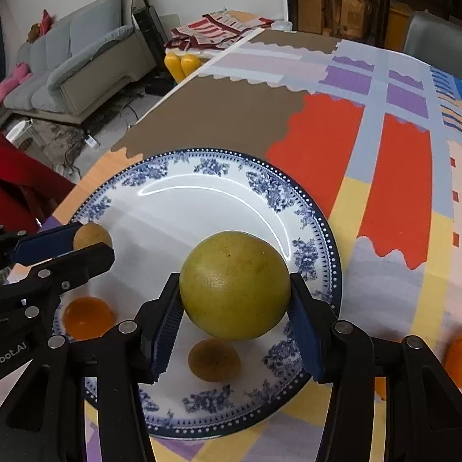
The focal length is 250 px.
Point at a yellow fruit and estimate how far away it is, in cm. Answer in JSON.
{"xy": [234, 283], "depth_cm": 9.0}
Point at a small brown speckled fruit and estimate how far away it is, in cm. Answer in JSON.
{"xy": [214, 360], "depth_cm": 11.4}
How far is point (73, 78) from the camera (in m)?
1.176
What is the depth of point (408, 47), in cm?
34.7
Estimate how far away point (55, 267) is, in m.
0.102
